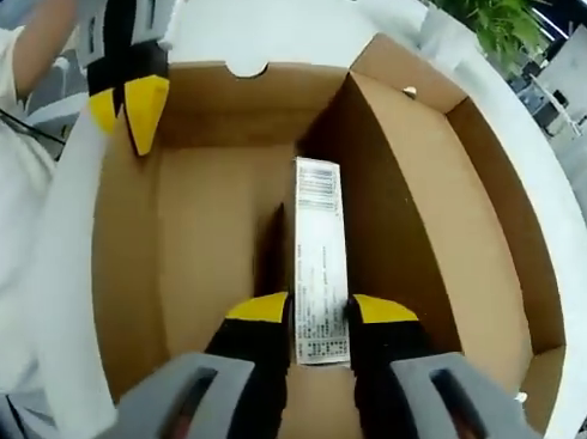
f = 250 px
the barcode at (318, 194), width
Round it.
2 cm
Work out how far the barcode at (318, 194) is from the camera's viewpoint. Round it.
14 cm
